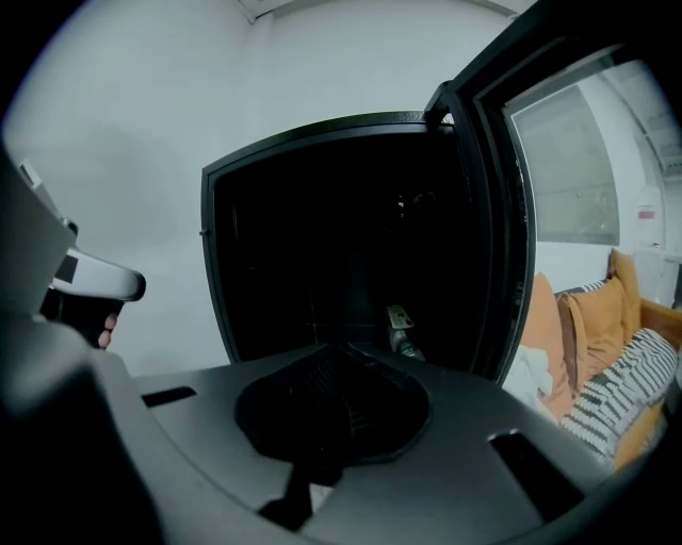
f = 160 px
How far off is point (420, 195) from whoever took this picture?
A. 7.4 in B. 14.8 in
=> A.
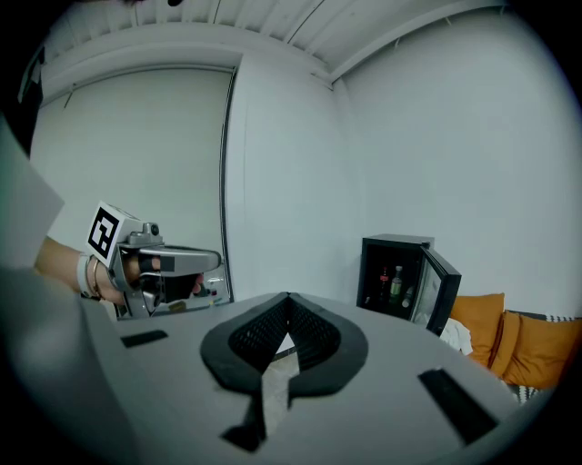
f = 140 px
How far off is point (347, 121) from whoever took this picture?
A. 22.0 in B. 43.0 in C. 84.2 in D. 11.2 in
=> B.
